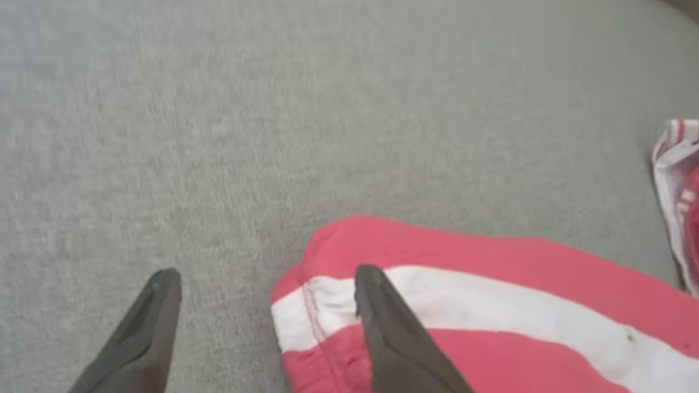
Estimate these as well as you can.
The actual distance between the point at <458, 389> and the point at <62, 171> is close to 13.9 centimetres.
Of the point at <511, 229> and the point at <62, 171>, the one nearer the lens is the point at <62, 171>.
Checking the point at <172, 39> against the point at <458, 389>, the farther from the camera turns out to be the point at <172, 39>.
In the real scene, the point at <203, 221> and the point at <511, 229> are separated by 16.5 centimetres, point to point.
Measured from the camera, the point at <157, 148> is 16.0 centimetres away.
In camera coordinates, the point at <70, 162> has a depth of 14.1 centimetres.
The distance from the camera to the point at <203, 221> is 15.9 centimetres.
